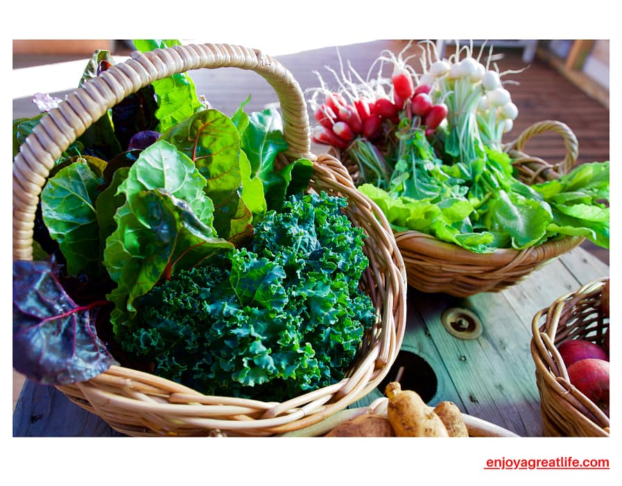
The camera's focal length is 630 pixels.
Operator: does the red apple at (591, 380) sit closer to the lens than the potato at (363, 427) does
(Y/N)
Robot: N
Operator: From the camera, how far is the green leafy bunch at (264, 309)? A rough figure will do. Tell me briefly.
Robot: Estimated at 524 millimetres.
Operator: what is distance of the spot at pixel (191, 188) to the camera
A rough figure will do. Tell me briefly.
Robot: The camera is 526 millimetres from the spot at pixel (191, 188).
Operator: Tell me how far it is between the red apple at (591, 380) and the spot at pixel (191, 188). A rough figure will do. Tell me briefly.
Robot: Straight line: 411 millimetres.
Operator: Let me know the depth of the spot at pixel (290, 220). A rough figure will do. Tell me briefly.
Robot: The spot at pixel (290, 220) sits about 578 millimetres away.
Operator: is the camera less than 960 millimetres away from the spot at pixel (583, 375)
(Y/N)
Robot: Y
Operator: Depth estimate for the spot at pixel (231, 218), please. A rough figure will do. Tell me briefly.
Robot: Close to 579 millimetres.
